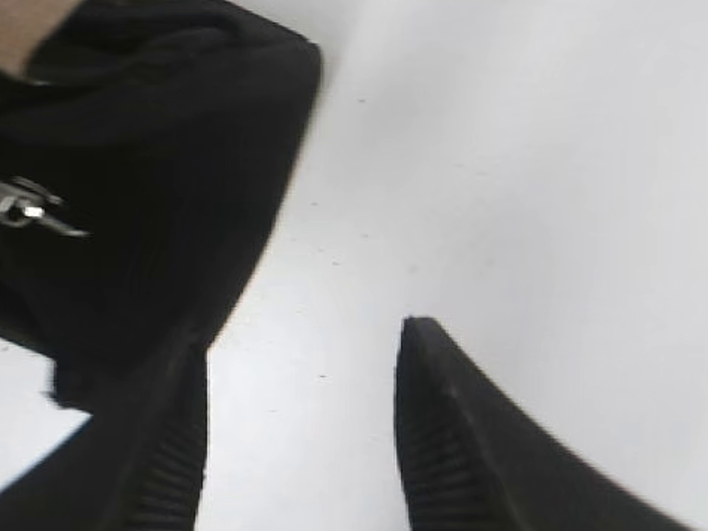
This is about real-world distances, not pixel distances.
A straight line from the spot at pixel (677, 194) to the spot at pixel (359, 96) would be 149 millimeters long.
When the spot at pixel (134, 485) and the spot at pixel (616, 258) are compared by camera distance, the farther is the spot at pixel (616, 258).
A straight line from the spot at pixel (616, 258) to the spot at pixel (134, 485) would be 306 millimeters long.
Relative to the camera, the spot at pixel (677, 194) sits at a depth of 339 millimeters.
